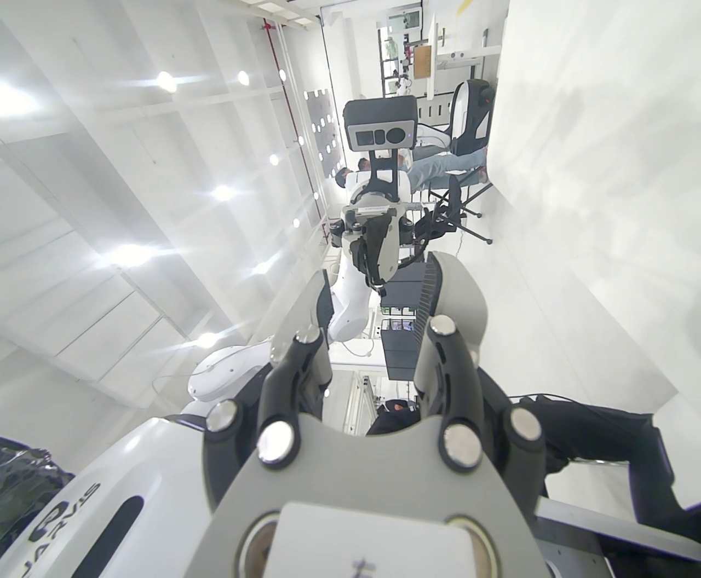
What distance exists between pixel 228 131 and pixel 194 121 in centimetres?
61.7

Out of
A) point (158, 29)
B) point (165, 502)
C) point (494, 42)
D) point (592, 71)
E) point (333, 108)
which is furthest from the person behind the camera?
point (333, 108)

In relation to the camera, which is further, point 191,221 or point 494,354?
point 191,221

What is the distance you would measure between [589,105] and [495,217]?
2346 millimetres

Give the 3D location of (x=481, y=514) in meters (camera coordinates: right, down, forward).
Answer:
(0.022, 0.050, 0.050)

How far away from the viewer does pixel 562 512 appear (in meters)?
0.347

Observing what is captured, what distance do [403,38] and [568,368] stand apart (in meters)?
6.591

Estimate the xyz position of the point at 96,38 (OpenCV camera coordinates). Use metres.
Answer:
(-3.324, -2.797, 2.893)

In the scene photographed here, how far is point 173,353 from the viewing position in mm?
4106

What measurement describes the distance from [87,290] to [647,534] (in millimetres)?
4811

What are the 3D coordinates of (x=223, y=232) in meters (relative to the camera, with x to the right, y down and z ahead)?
(-2.663, -0.684, 4.379)

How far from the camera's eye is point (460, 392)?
6.8cm

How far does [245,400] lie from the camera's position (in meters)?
0.075

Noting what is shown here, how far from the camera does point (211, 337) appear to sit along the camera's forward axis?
4.331 metres

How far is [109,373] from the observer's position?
11.059ft

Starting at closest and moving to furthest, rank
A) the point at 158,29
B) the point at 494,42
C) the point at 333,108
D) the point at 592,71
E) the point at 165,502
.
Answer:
1. the point at 592,71
2. the point at 165,502
3. the point at 494,42
4. the point at 158,29
5. the point at 333,108

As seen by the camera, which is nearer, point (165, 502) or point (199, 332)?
point (165, 502)

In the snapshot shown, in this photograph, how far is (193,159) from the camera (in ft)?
12.976

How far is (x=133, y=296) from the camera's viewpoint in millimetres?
3586

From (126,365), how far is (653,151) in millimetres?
5259

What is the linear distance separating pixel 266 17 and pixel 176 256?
5.393 metres

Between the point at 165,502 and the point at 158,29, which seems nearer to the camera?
the point at 165,502

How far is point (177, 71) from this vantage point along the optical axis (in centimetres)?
378.4
